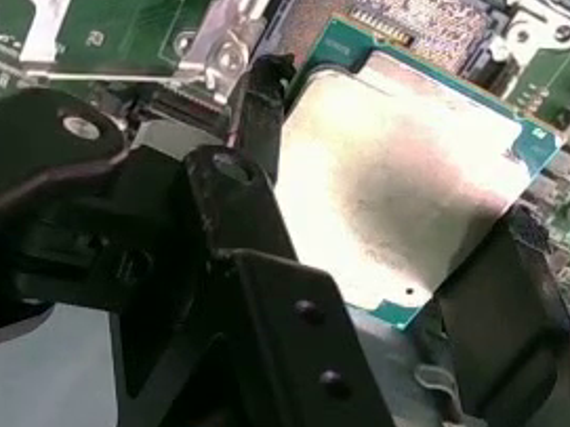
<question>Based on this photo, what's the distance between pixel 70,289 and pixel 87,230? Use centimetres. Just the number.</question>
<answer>0.9</answer>
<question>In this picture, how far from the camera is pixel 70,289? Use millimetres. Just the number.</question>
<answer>109</answer>
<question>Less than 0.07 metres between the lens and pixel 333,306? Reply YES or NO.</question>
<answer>NO</answer>
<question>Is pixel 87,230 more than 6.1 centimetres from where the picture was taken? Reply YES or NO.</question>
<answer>YES</answer>
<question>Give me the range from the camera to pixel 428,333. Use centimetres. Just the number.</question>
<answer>30.6</answer>
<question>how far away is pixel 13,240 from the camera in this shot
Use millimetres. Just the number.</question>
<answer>100</answer>
